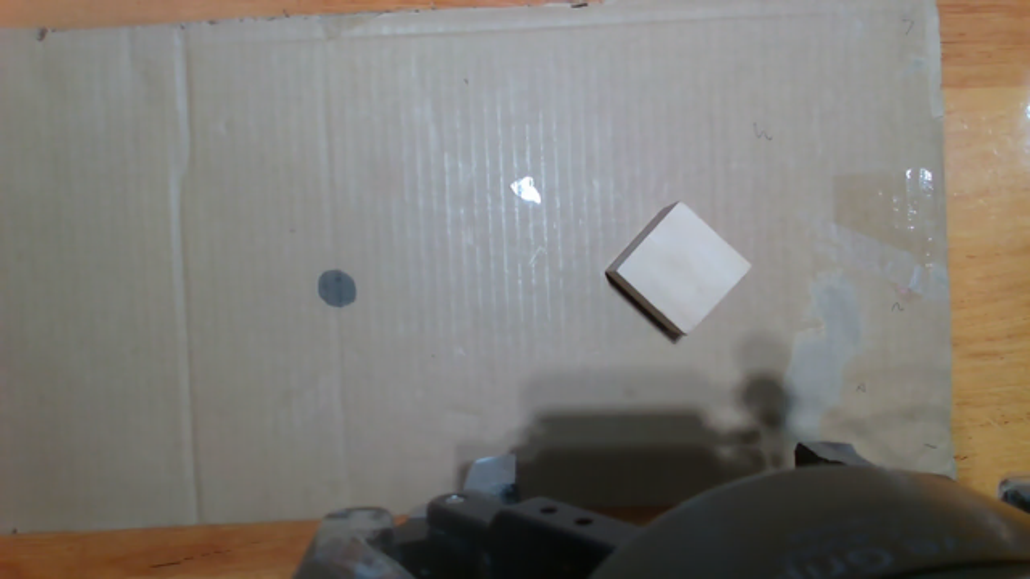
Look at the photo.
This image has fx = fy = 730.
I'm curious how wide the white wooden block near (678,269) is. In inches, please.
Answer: 2.0
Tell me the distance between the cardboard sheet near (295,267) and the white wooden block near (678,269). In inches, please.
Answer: 8.5
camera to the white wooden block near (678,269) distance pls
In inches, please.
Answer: 14.5
